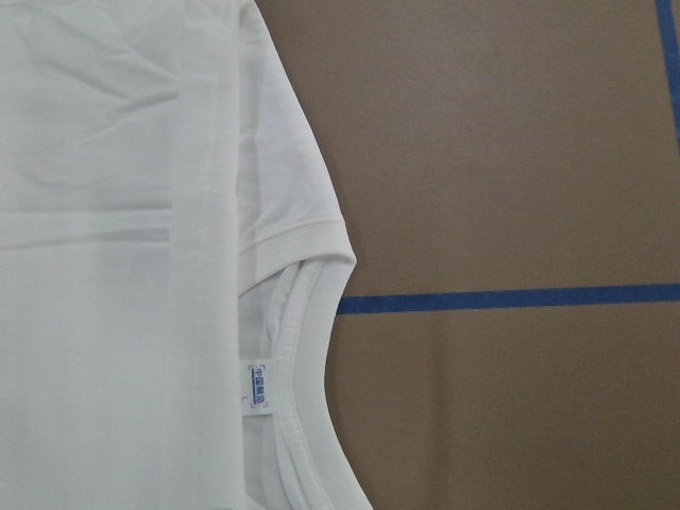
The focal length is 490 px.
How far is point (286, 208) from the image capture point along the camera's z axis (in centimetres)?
29.0

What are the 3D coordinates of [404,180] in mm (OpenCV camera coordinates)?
(37, -44, 293)

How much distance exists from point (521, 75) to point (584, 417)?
203mm

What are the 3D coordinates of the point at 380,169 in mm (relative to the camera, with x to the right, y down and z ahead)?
(24, -50, 294)

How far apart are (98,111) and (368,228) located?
0.183 meters

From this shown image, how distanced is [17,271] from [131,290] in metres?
0.069

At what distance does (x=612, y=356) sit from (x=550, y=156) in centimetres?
12.0

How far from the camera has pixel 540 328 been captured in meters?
0.276

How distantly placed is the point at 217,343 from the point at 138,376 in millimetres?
47

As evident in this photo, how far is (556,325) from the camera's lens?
27.6 cm

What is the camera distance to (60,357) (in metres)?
0.275

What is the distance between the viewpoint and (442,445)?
0.266 meters

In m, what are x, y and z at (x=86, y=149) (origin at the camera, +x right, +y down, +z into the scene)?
(-0.155, -0.064, 0.299)

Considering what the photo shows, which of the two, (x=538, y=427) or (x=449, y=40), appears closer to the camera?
(x=538, y=427)

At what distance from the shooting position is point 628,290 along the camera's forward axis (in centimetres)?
27.8

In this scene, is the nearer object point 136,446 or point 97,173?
point 136,446

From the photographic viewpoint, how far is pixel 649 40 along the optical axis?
0.305 metres

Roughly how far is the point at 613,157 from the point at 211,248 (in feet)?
0.798

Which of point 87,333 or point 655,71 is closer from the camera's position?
point 87,333

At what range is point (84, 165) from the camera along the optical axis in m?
0.298

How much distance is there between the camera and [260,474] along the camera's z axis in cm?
26.2
